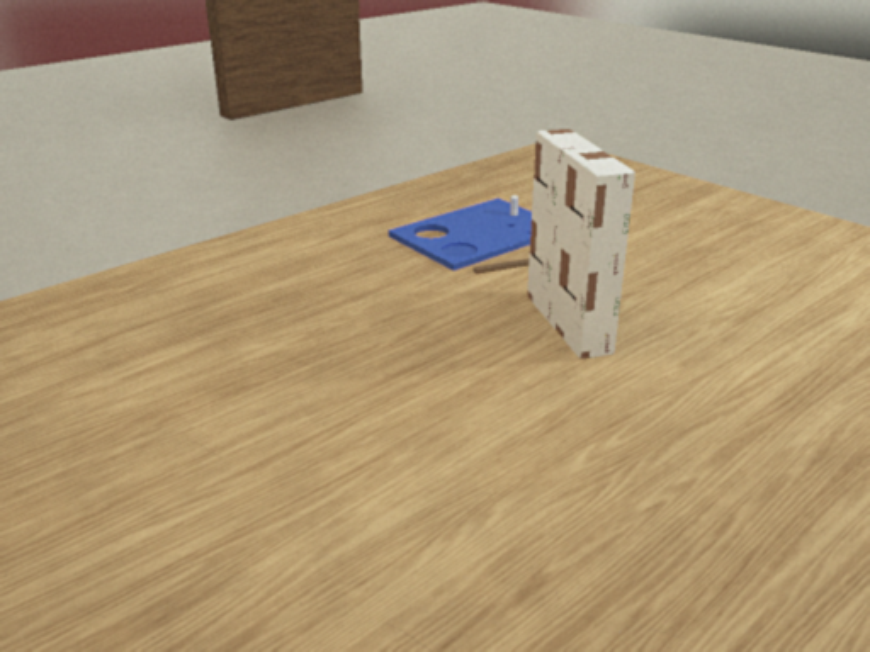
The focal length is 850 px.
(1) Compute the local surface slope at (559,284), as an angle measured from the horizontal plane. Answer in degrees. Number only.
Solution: 90
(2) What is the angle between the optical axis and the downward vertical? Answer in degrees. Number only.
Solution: 61
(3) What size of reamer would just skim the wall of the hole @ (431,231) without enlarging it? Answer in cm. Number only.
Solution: 4.2
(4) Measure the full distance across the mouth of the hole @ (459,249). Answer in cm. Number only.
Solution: 4.0
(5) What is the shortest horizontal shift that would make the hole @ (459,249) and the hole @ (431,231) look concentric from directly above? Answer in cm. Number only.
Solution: 6.2
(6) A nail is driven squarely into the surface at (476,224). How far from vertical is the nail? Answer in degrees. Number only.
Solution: 0
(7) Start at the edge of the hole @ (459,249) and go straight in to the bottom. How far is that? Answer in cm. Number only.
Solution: 0.3
